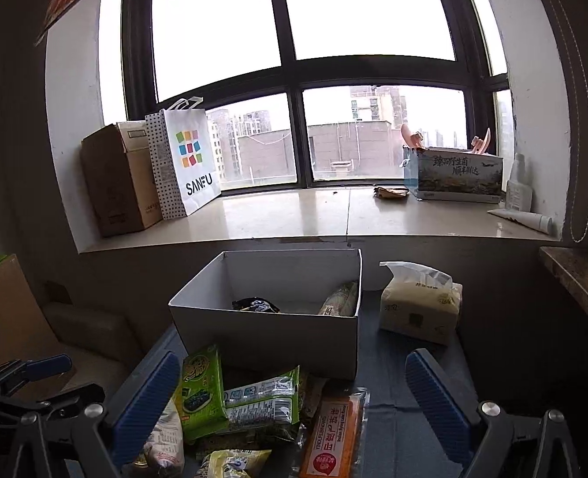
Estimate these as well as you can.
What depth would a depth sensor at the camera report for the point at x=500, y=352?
Approx. 53.6 cm.
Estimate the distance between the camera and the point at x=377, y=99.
Approx. 92.5 cm.
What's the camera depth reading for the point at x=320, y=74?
Approx. 90.2 cm.
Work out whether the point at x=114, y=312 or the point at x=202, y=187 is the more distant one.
The point at x=202, y=187.
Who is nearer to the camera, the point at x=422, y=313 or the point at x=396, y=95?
The point at x=422, y=313.
